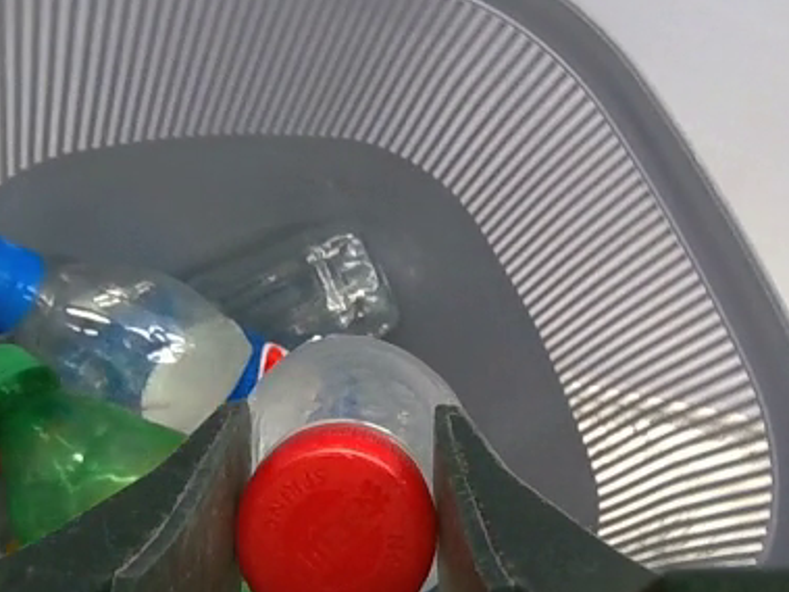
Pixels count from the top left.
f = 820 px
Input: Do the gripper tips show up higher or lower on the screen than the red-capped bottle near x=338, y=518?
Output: In the image, the gripper tips appear higher than the red-capped bottle near x=338, y=518.
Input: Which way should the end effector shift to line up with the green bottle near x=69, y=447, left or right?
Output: Left, that's it.
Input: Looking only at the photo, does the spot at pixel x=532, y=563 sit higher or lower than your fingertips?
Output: In the photo, the spot at pixel x=532, y=563 appears lower than the fingertips.
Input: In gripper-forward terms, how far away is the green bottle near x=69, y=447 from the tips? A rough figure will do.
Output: 5 cm forward.
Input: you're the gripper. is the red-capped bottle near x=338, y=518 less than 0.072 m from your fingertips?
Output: Yes.
